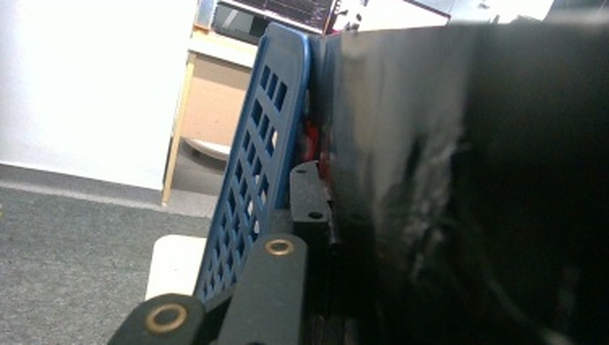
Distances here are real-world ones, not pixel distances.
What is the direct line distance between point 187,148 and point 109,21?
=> 3.3 feet
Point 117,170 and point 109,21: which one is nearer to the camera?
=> point 109,21
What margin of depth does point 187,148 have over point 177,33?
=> 2.8 feet
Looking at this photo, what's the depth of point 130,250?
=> 4.1 feet
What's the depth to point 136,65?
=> 4.2 feet
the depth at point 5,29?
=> 3.7 feet
